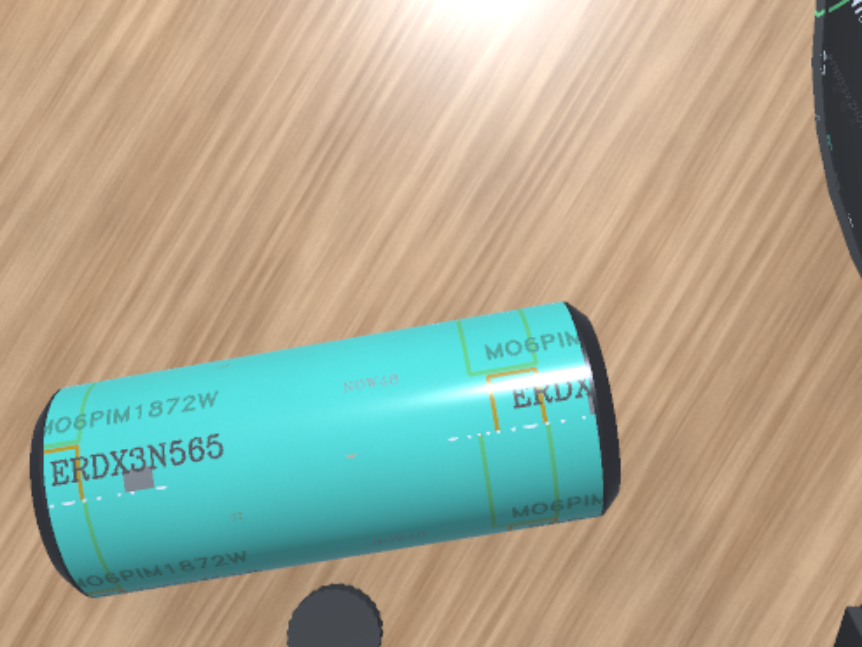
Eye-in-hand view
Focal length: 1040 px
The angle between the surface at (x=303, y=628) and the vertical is 90 deg.
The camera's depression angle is 83 deg.
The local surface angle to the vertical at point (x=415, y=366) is 54 deg.
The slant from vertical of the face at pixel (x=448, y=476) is 67 deg.
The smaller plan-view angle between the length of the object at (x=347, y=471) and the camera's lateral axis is 10 deg.
